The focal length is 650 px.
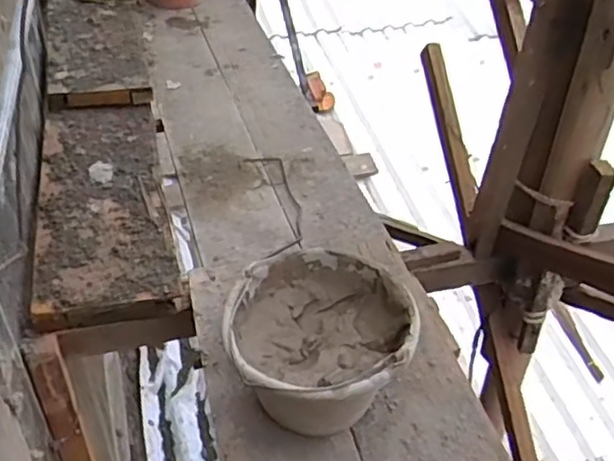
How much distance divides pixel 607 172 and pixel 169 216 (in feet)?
2.667

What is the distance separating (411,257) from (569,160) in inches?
12.77

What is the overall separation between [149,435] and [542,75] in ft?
7.500

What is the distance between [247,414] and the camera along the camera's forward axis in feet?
2.964

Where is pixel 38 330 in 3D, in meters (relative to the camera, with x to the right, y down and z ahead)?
(-0.453, 0.169, 1.094)

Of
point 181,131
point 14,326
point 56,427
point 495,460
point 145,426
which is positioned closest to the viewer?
point 495,460

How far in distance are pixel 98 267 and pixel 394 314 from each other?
58.0 centimetres

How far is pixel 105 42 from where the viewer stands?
1.792 m

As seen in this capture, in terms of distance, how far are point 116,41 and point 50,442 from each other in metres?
1.117

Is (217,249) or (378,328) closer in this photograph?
(378,328)

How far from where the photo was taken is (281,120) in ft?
5.306

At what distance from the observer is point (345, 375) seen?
2.754 feet

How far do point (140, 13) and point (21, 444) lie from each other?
56.76 inches

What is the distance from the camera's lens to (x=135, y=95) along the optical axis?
1.608m

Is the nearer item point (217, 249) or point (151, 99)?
point (217, 249)

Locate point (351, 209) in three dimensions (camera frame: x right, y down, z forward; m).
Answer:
(0.094, -0.044, 1.360)

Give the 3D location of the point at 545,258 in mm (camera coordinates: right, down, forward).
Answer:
(434, 50, 1182)

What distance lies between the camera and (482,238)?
51.09 inches

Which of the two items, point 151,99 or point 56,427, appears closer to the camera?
point 56,427

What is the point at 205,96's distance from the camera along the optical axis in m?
1.691

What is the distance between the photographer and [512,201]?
4.008ft

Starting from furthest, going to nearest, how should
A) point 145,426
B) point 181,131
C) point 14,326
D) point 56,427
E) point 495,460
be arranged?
point 145,426
point 181,131
point 56,427
point 14,326
point 495,460

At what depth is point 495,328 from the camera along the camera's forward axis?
4.478 ft
